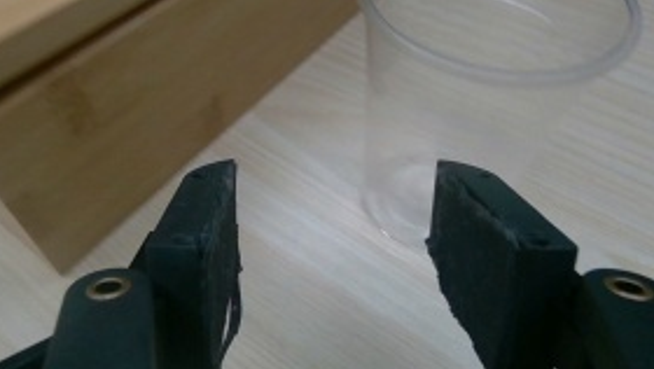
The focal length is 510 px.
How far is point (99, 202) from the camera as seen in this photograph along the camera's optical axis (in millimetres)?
173

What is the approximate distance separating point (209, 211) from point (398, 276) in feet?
0.39

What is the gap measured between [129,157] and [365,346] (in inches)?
4.09

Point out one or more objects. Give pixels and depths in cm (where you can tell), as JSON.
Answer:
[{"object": "cup", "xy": [484, 61]}, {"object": "box", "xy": [87, 61], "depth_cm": 14.1}]

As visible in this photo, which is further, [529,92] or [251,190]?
[251,190]

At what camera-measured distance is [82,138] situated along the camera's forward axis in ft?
0.50

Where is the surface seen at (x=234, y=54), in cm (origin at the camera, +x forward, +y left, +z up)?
(20.1, 3.7, 5.2)

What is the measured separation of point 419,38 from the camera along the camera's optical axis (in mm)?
162

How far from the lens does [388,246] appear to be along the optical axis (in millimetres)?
192

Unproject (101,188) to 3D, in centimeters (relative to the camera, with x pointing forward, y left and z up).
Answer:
(17.1, 7.8, -0.1)

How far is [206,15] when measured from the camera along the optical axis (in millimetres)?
175

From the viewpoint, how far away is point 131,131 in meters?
0.17

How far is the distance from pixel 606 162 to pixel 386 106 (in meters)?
0.13

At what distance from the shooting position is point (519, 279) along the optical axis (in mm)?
71

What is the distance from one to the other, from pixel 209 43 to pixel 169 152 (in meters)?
0.04

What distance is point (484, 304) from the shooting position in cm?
7.9

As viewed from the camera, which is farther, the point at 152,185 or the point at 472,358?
the point at 152,185
